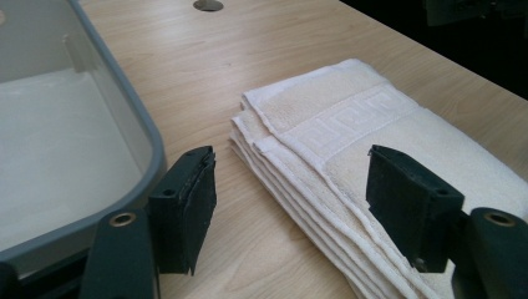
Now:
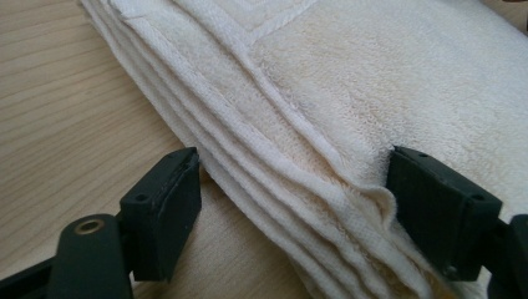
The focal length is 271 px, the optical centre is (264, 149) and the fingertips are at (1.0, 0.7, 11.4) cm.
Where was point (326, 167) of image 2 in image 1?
[362, 228]
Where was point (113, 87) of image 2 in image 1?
[246, 185]
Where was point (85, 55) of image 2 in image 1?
[230, 166]
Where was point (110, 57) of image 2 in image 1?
[243, 168]
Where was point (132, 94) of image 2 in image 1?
[256, 188]
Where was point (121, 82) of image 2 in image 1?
[249, 182]
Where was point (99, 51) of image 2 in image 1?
[236, 164]
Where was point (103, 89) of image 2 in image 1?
[241, 186]
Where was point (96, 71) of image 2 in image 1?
[236, 176]
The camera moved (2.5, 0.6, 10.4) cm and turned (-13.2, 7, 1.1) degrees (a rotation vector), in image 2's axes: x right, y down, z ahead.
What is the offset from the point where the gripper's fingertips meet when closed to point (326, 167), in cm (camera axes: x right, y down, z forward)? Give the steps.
In image 1: (362, 228)
Lens distortion: small
Corrected for the turn = (362, 228) rotated by (13.2, -7, -1.1) degrees = (324, 160)
Shift in y = 160 - 167 = -7 px, too small to triangulate
Depth by eye ≈ 8.3 cm
Right of the camera = (x - centre x) * depth / focal length = (326 - 264) * 8.3 / 271 = 1.9 cm
Down from the camera = (y - centre y) * depth / focal length = (167 - 149) * 8.3 / 271 = 0.6 cm
From the fingertips = (right, down, depth) - fingertips = (1.9, 0.6, 8.3) - (1.0, 0.7, 11.4) = (0.9, -0.1, -3.1) cm
Between the fingers? maybe
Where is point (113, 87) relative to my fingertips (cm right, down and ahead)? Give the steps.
In image 1: (246, 185)
Lens distortion: small
Corrected for the turn = (246, 185) rotated by (13.2, -7, -1.1) degrees = (212, 123)
Shift in x = 212 - 113 = 99 px
Pixels from centre = 212 - 264 = -52 px
Depth = (focal length * move right - pixels from centre * move ahead) / shift = (271 * 2.5 - (-52) * 10.4) / 99 = (677.5 - (-540.8)) / 99 = 1218.3 / 99 = 12.3 cm
Right of the camera = (x - centre x) * depth / focal length = (113 - 264) * 12.3 / 271 = -6.9 cm
Down from the camera = (y - centre y) * depth / focal length = (87 - 149) * 12.3 / 271 = -2.8 cm
From the fingertips = (right, down, depth) - fingertips = (-6.9, -2.8, 12.3) - (1.0, 0.7, 11.4) = (-7.9, -3.5, 0.9) cm
Between the fingers? no
